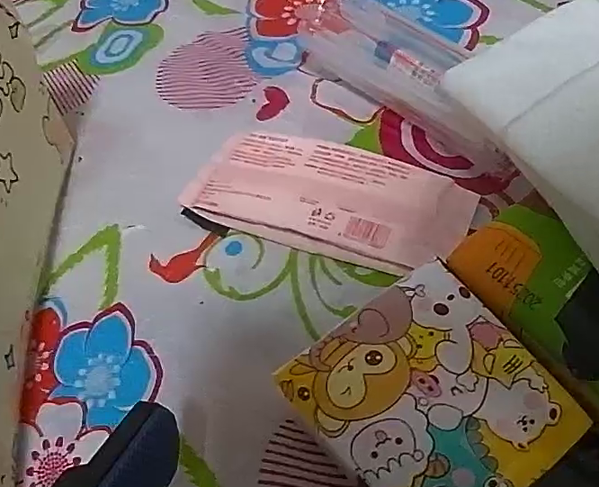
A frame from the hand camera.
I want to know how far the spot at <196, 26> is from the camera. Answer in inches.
Roughly 10.5 inches from the viewpoint.
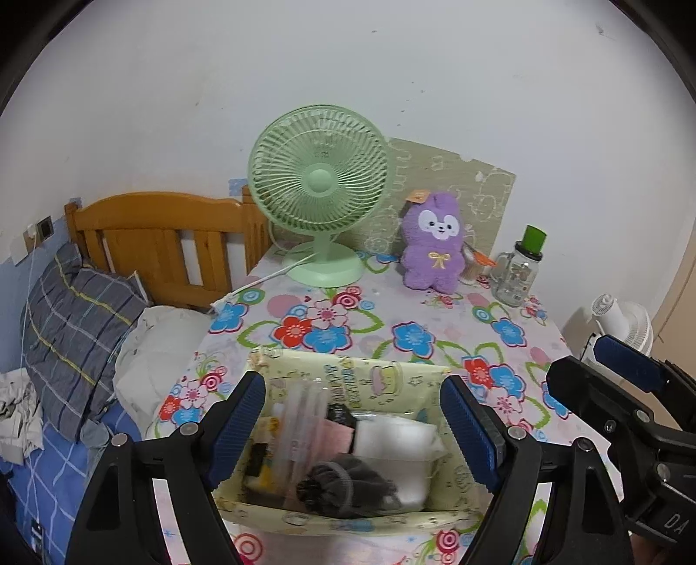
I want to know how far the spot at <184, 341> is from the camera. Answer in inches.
Roughly 17.4 inches from the viewpoint.
